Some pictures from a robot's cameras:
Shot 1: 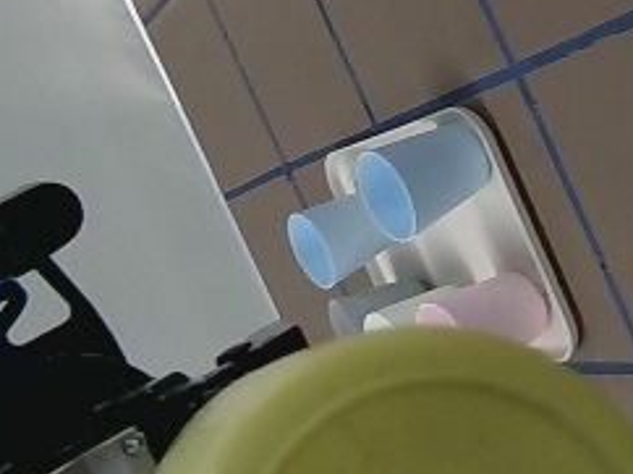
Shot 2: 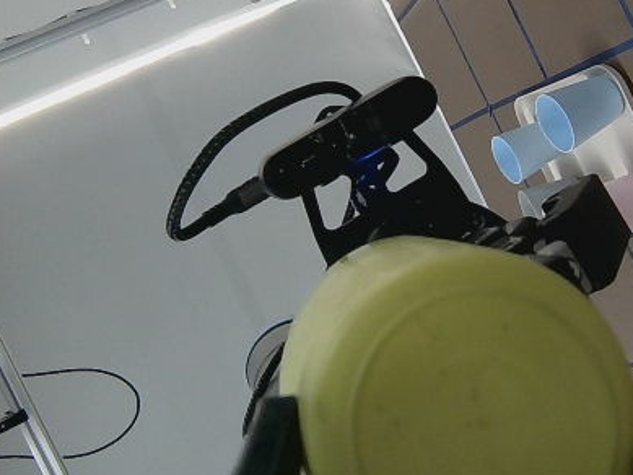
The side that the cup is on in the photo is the right.
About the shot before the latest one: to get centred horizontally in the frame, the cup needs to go left.
